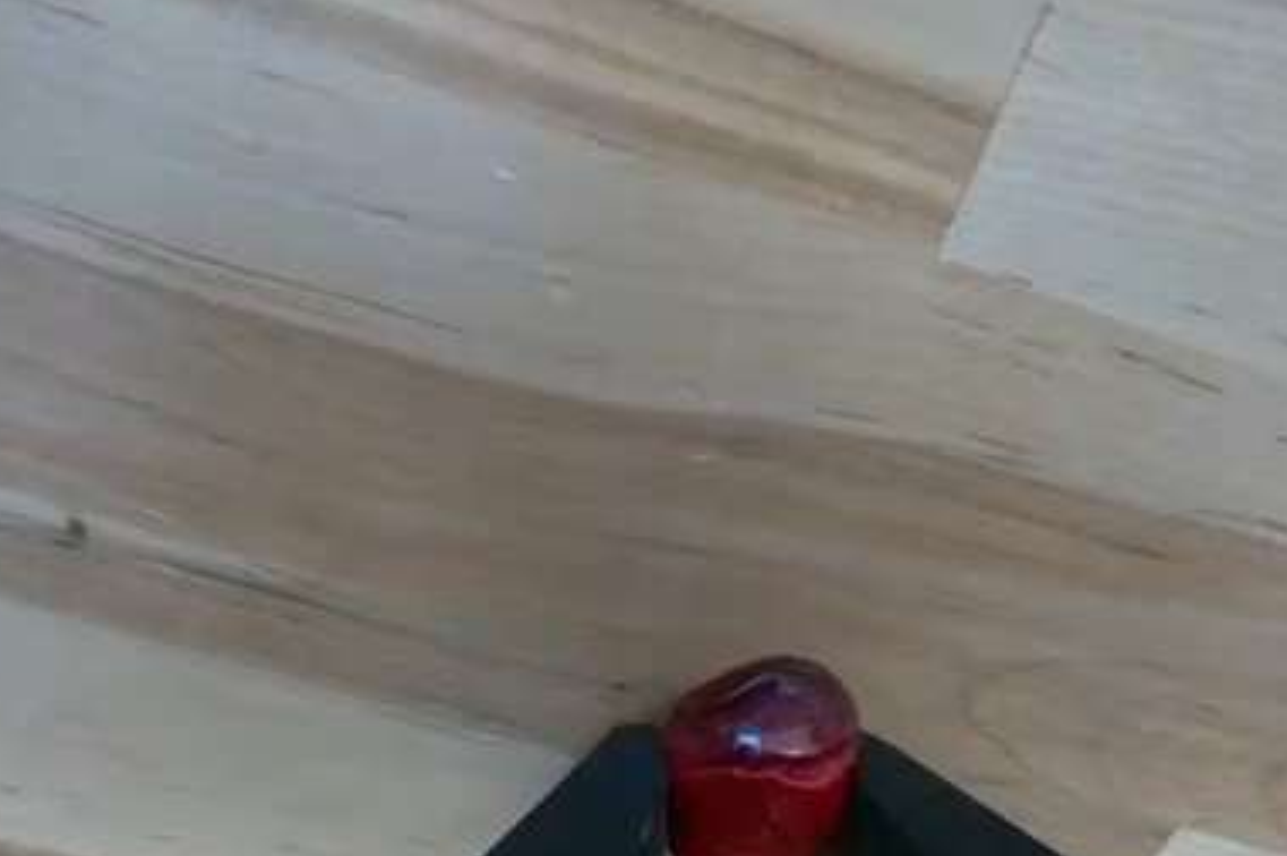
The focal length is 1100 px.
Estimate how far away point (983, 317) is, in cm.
8.8
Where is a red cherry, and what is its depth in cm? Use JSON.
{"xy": [762, 735], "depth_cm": 9.2}
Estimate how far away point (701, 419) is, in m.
0.093
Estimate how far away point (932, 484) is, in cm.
9.5
